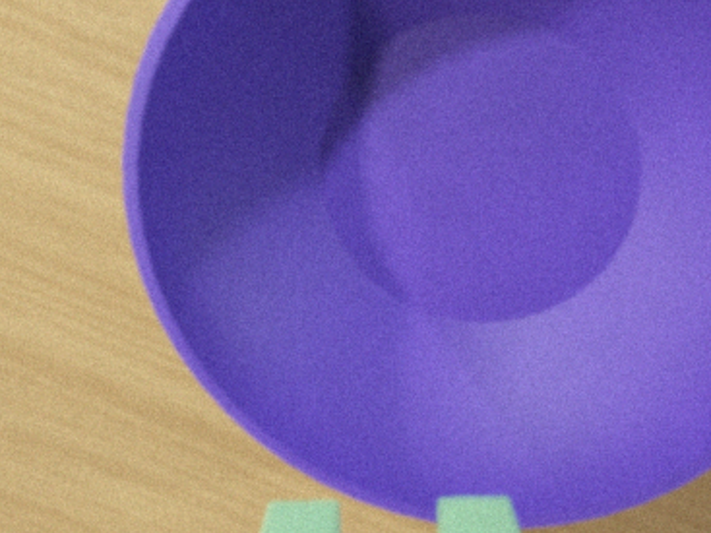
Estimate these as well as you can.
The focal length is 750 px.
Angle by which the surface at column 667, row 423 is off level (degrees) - 62 deg
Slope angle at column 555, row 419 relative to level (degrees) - 50 deg
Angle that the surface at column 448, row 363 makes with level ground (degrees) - 41 deg
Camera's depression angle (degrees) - 62 deg
